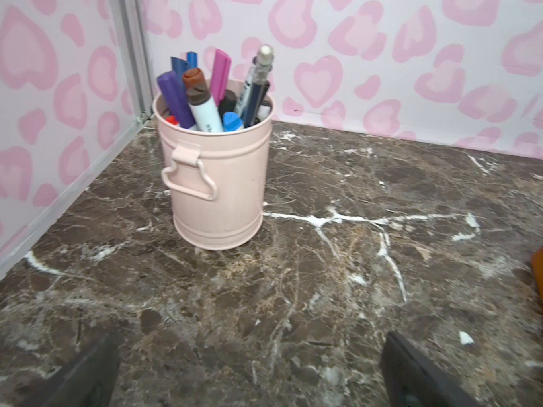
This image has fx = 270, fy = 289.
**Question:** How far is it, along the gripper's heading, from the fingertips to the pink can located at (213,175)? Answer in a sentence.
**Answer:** The approach-axis offset between the TCP and the pink can located at (213,175) is 11.8cm.

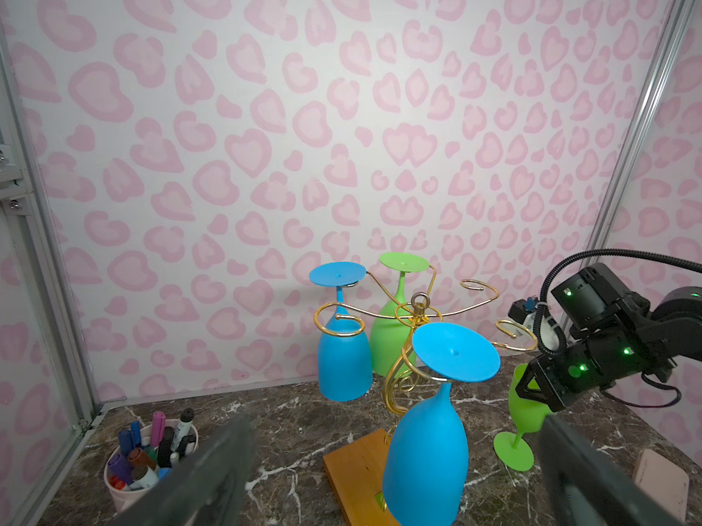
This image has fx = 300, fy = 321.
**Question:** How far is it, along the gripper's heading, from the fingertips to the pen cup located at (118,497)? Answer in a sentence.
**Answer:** The approach-axis offset between the TCP and the pen cup located at (118,497) is 12.3cm.

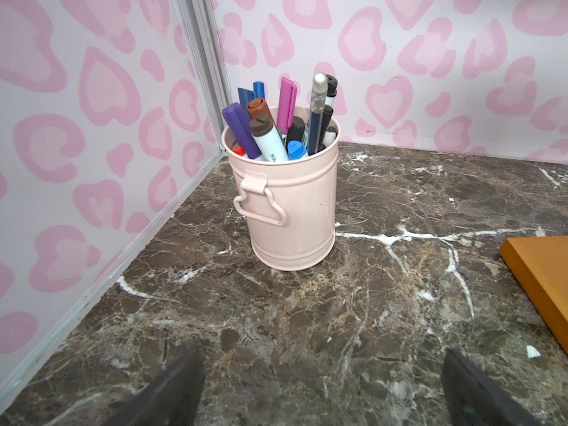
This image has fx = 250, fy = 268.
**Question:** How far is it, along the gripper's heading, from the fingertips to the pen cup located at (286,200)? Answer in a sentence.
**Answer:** The approach-axis offset between the TCP and the pen cup located at (286,200) is 11.2cm.

